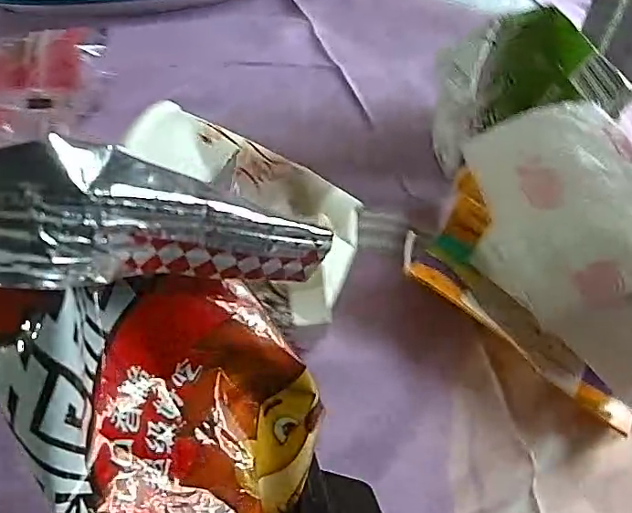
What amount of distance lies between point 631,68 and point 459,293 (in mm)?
302

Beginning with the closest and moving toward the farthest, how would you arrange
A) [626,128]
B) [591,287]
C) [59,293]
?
[59,293], [591,287], [626,128]

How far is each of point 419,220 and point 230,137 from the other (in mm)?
88

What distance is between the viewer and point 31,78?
0.202 metres

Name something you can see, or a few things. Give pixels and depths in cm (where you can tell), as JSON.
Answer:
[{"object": "green package", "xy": [538, 64], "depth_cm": 24.5}, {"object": "silver foil wrapper", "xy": [120, 219], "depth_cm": 6.4}, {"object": "clear red-printed wrapper", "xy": [33, 78]}, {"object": "crumpled white carton", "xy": [255, 173], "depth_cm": 19.8}, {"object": "blue fruit plate", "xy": [147, 0], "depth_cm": 30.8}, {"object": "white tissue pack", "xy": [584, 237], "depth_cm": 18.3}]

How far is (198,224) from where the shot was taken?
7.3 cm

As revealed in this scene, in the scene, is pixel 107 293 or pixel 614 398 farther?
pixel 614 398

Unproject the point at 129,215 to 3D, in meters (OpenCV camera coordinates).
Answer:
(-0.022, -0.005, 0.065)

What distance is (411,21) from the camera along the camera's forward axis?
0.365 metres

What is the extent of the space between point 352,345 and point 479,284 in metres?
0.054

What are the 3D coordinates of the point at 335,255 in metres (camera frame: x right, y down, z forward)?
(0.006, 0.000, 0.180)

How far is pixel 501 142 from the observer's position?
0.728ft

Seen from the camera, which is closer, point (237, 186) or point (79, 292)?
point (79, 292)

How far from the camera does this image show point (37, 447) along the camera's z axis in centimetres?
5.9

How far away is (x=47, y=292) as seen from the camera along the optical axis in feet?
0.197

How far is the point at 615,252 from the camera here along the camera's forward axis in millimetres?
174

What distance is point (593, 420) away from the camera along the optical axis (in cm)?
18.7

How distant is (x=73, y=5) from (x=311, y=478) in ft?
1.041
